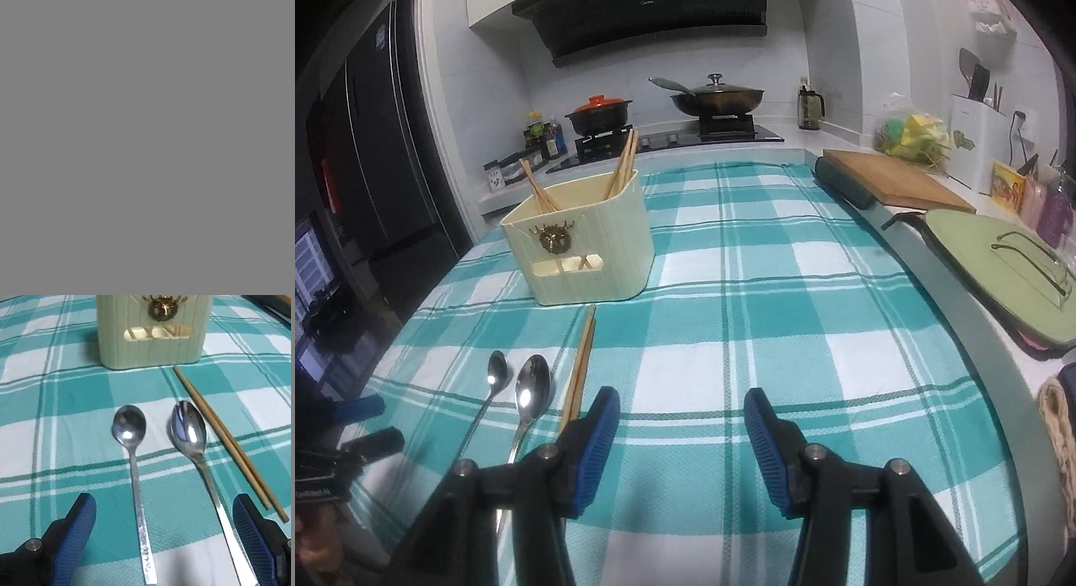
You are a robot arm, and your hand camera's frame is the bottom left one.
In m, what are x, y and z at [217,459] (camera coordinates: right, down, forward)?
(0.076, 0.020, 0.240)

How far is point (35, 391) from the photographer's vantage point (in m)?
0.299

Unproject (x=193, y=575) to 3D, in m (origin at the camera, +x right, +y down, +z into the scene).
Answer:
(0.037, 0.110, 0.166)

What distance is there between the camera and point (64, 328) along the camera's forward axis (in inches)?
16.61

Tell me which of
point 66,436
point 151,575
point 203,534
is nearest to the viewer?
point 151,575

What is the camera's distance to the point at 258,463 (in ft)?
0.775

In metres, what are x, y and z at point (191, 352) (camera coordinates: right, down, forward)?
(0.068, -0.132, 0.334)

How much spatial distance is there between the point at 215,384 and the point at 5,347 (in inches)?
15.69

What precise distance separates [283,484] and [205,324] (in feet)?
0.783

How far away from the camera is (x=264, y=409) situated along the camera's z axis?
0.292 metres

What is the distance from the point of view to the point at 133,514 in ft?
0.661

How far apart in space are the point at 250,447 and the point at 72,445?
0.198 meters

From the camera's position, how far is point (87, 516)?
107 mm

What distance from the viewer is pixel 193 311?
27.8 cm

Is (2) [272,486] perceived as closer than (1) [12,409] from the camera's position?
Yes

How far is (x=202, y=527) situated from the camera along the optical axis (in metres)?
0.192

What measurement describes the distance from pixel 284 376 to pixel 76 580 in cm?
41.7

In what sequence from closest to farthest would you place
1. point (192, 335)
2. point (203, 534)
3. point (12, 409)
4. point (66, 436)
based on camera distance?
point (203, 534), point (66, 436), point (12, 409), point (192, 335)

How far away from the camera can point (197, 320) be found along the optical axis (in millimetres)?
290

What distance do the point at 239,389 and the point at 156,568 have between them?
0.265 m

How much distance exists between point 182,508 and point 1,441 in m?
0.218

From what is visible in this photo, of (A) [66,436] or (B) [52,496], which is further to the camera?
(A) [66,436]
